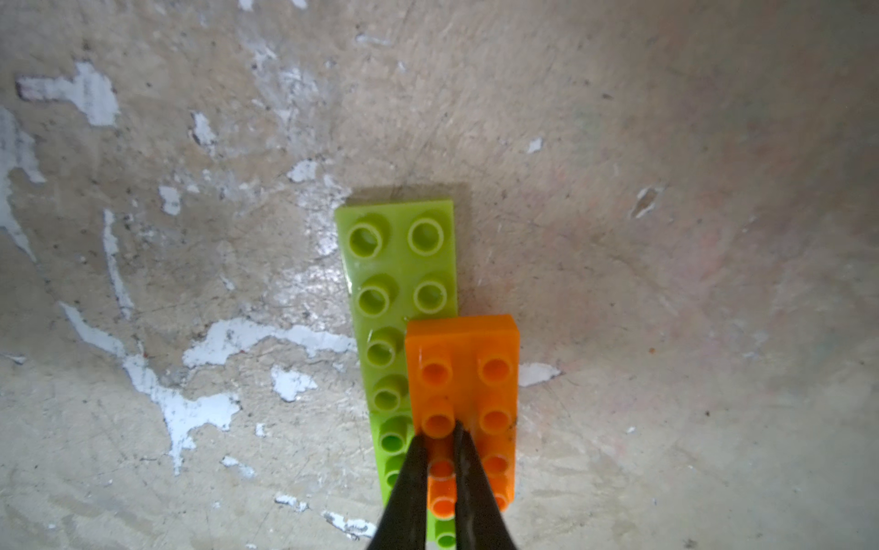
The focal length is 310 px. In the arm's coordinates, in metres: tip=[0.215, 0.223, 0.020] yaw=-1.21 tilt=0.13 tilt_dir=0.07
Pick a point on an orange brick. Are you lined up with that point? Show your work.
Orange brick: at (464, 381)
Where the gripper would land: (439, 450)
Offset right in the picture ~ 0.006 m
Offset up in the picture ~ 0.024 m
Picture right, in the arm's axes = (cos(yaw), sin(yaw)) = (cos(-1.21), sin(-1.21)) = (0.353, -0.936)
Picture up, in the arm's axes = (-sin(yaw), cos(yaw)) = (0.936, 0.353)
Move = offset right * picture right + offset up * picture up = 0.006 * (0.353, -0.936) + 0.024 * (0.936, 0.353) = (0.025, 0.003) m
Goal = tip + move = (0.215, 0.223) + (0.025, 0.003) = (0.240, 0.226) m
Length of the move = sqrt(0.025**2 + 0.003**2) = 0.025 m
Lined up (within 0.02 m)? 0.025 >= 0.02, so no
